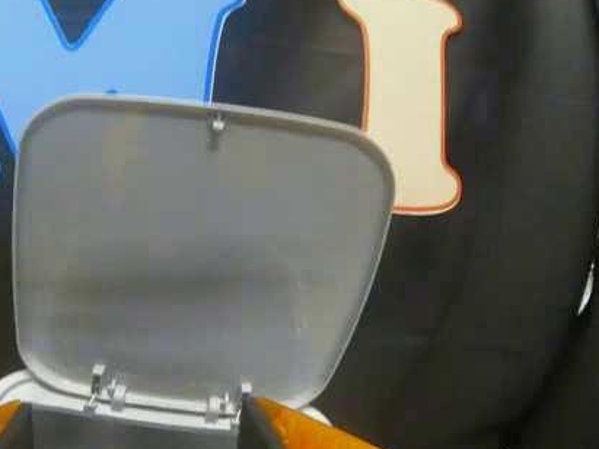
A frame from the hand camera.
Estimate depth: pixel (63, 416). About 23 centimeters.
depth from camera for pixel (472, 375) About 61 centimeters.
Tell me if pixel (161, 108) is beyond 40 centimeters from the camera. No.
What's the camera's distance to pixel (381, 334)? About 56 centimeters.
